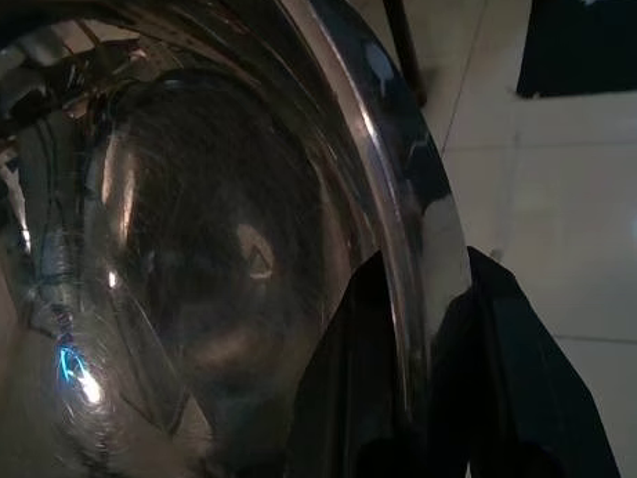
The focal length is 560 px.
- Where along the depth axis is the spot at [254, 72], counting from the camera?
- 4.5 inches
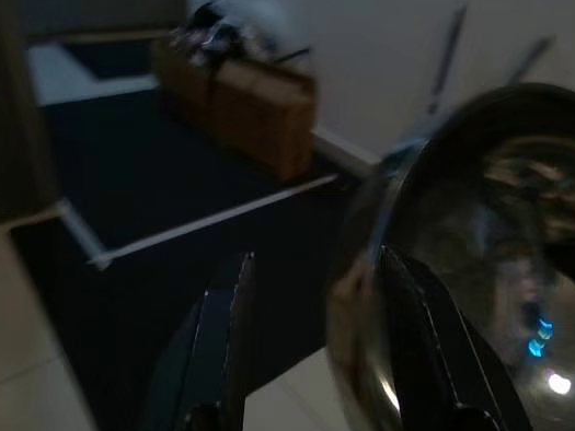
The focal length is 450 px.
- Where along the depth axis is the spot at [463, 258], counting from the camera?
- 7.0 inches
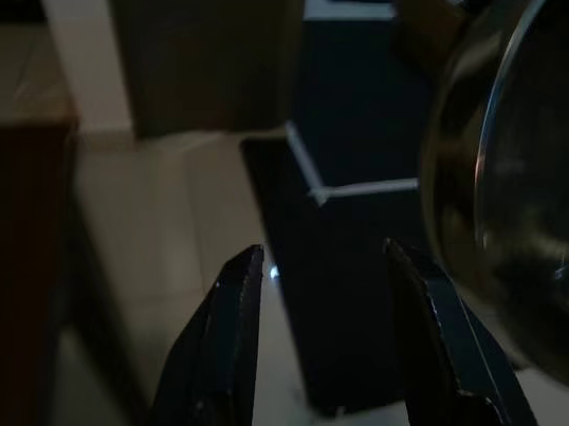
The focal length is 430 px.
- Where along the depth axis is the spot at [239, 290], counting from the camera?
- 3.4 inches
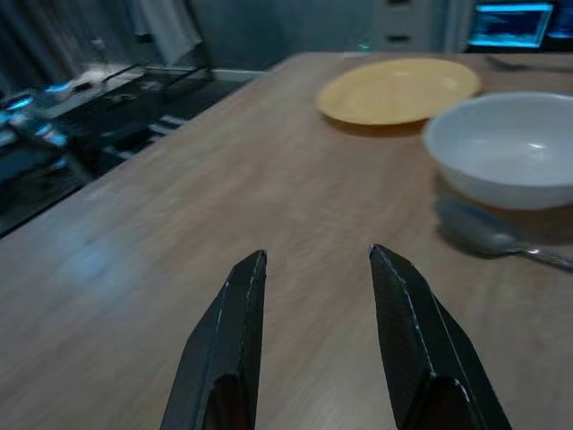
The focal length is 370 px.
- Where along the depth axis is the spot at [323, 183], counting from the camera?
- 16.0 inches
